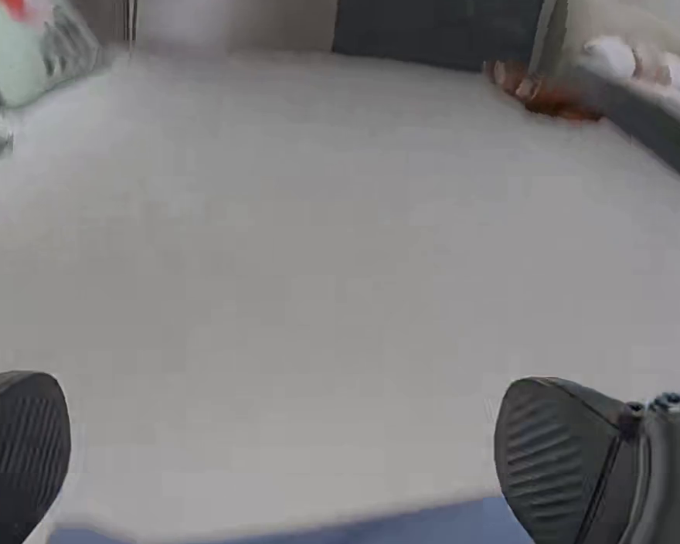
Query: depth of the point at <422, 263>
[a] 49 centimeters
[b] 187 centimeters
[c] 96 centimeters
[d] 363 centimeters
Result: a
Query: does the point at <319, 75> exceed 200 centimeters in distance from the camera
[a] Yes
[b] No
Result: b
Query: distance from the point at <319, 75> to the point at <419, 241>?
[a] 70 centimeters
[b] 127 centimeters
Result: a
